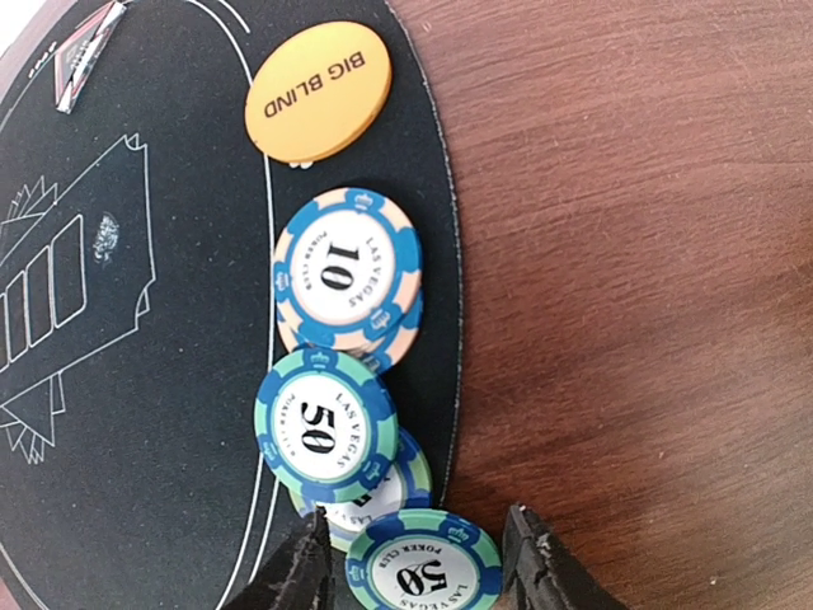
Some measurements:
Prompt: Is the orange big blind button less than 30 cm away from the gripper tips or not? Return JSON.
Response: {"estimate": true}

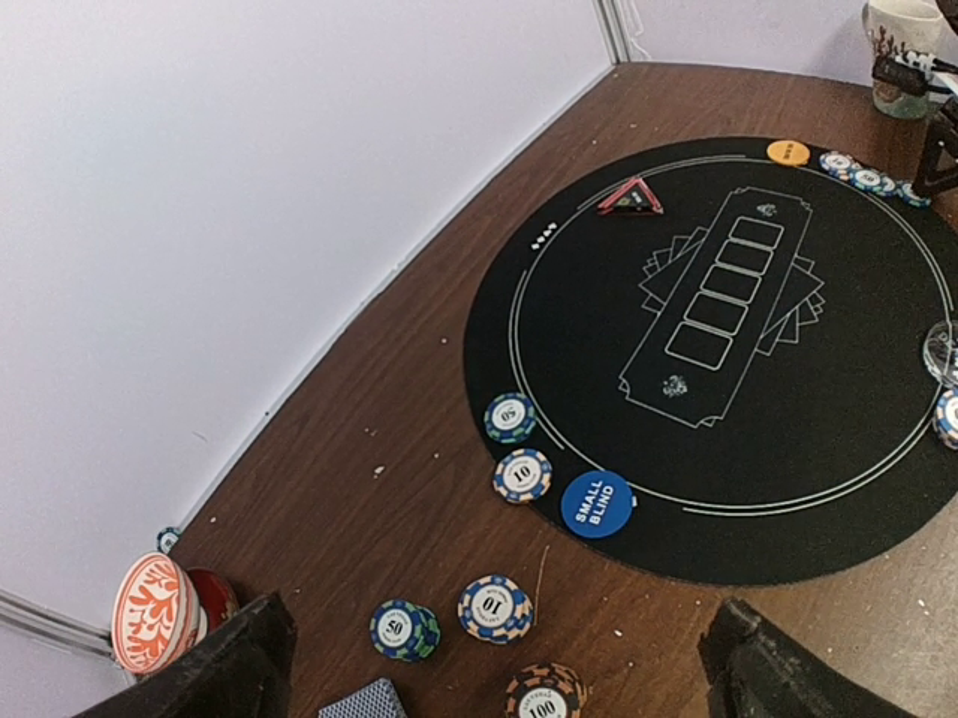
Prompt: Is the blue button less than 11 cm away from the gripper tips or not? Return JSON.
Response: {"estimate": false}

